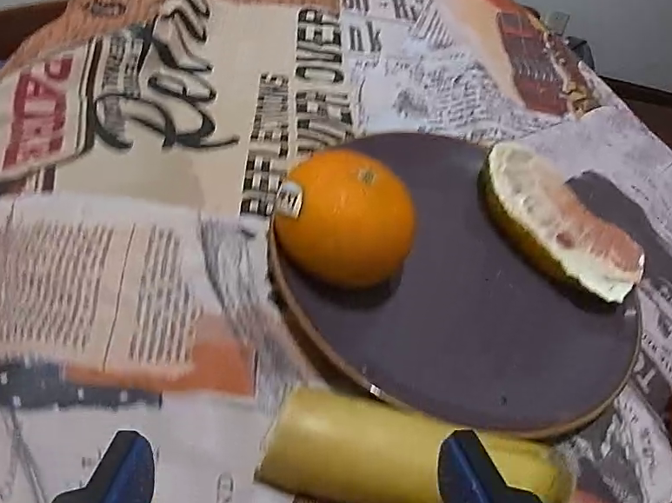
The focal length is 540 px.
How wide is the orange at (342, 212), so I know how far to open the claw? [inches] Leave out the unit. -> 2.4
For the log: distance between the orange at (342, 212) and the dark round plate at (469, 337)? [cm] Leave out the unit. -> 8.2
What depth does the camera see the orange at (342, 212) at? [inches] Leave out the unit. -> 8.2
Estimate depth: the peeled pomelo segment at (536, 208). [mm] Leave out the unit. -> 264
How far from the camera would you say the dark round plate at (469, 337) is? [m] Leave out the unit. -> 0.234
